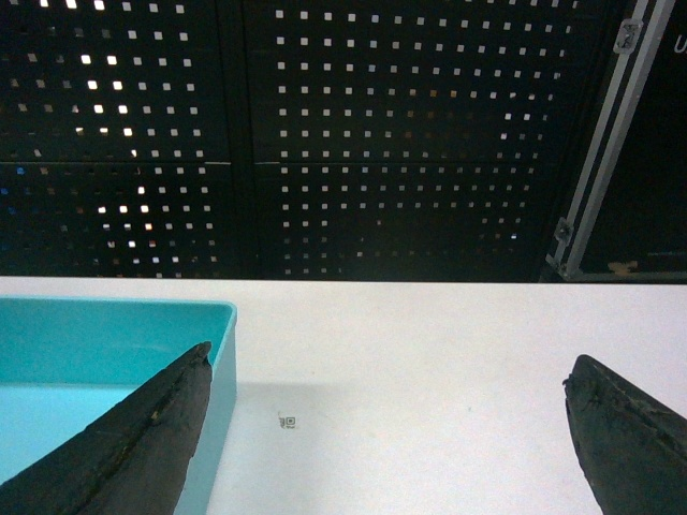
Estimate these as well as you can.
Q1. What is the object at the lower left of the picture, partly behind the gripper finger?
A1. A teal bin or tray

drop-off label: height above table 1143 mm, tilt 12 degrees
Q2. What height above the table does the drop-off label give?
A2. 1143 mm

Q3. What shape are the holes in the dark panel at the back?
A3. Small squares

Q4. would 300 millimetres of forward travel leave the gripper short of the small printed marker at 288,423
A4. No

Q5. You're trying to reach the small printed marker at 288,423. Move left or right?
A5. Left

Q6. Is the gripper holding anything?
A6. No, the gripper is open and isn't holding or touching anything.

